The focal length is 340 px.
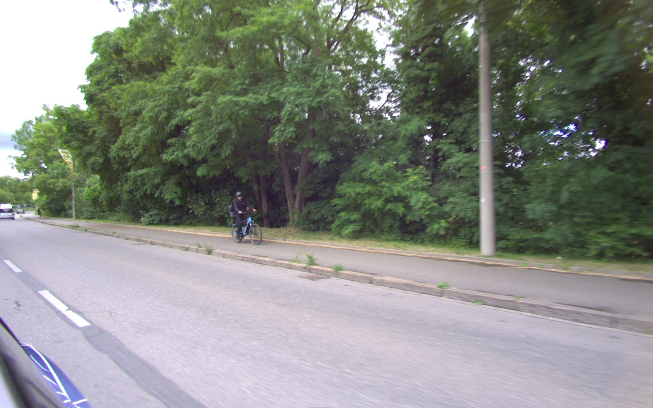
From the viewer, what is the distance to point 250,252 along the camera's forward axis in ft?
34.2

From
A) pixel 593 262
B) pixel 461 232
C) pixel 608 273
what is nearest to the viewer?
pixel 608 273

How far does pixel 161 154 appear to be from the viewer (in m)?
20.4

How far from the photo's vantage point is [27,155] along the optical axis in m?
46.3

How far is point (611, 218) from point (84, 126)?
97.0ft

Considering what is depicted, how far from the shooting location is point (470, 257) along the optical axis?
765 centimetres

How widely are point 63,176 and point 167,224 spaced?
29512mm

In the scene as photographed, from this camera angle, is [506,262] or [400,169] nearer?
[506,262]

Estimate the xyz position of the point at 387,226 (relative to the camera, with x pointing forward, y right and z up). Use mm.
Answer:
(11101, 2169, -754)

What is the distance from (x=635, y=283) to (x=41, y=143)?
58.0 metres

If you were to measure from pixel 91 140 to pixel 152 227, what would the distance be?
8.39m

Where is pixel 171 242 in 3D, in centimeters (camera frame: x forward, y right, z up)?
(1441, -634, -162)

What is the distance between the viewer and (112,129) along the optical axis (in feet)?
78.0

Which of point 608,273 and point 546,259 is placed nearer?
point 608,273

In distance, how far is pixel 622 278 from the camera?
223 inches

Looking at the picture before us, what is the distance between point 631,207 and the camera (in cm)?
718

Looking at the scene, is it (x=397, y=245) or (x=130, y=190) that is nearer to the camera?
(x=397, y=245)

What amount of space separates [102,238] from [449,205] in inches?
735

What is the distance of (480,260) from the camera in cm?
754

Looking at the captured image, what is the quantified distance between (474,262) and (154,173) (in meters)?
19.0

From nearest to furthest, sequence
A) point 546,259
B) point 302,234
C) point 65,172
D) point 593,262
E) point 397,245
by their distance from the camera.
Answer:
point 593,262
point 546,259
point 397,245
point 302,234
point 65,172

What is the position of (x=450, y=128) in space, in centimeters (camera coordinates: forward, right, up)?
(1263, 479, 269)

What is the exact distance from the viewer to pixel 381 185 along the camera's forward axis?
35.5 ft
